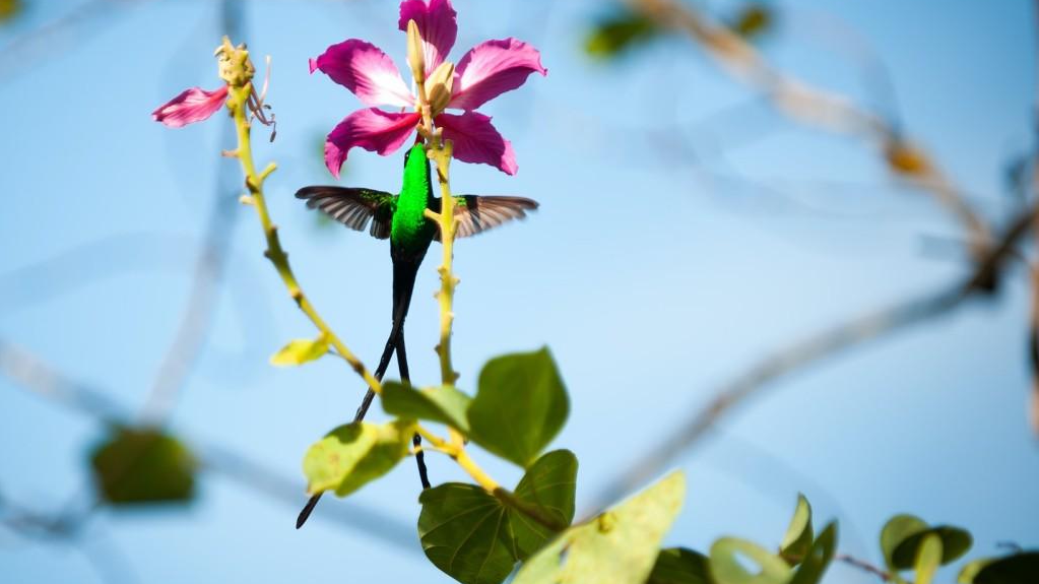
1. Is the separation between the green leaf at (497, 522) and the camera under 11 inches?
no
2. If I'm looking through this camera, how far away is the green hummingbird at (404, 245) in inches?
Estimated at 21.7 inches.
3. How much distance separates the camera from the yellow-green stem at (441, 217) in inches?
The camera is 21.2 inches from the yellow-green stem at (441, 217).
4. Give me the depth of the pink flower at (393, 89). (in inches)
It's about 22.9 inches away.
5. Work out how far point (365, 65) is from the camera's viewpoint. (in inches)
Its depth is about 22.7 inches.
6. What's the depth of point (369, 79) in this frame in inches?
22.8 inches from the camera.
7. In the actual world, point (369, 79) is how far from the yellow-green stem at (441, 217) in inches?
3.2 inches
8. Depth to point (369, 102), please. (in inches)
Maybe 23.0 inches.
